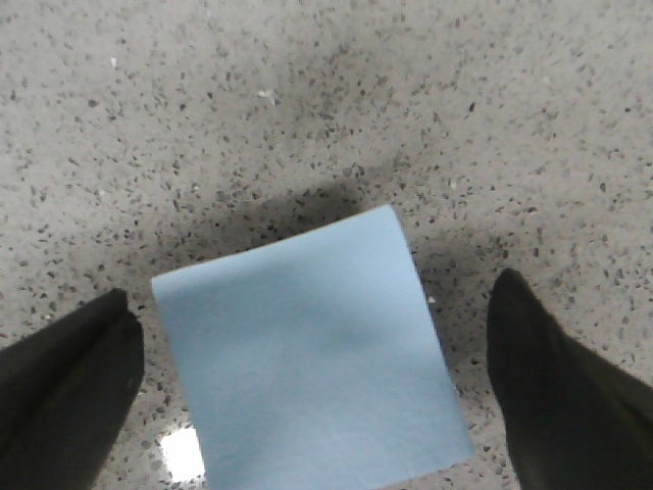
Q1. What's the camera depth reading for pixel (222, 370)? A rough figure will do.
A1. 11cm

Q2. What's the camera depth reading for pixel (174, 404)? A rough figure will do.
A2. 17cm

Q3. What's the camera depth reading for pixel (595, 288)? A rough figure will do.
A3. 17cm

Q4. What's the camera depth reading for pixel (54, 262)? A rough figure will do.
A4. 17cm

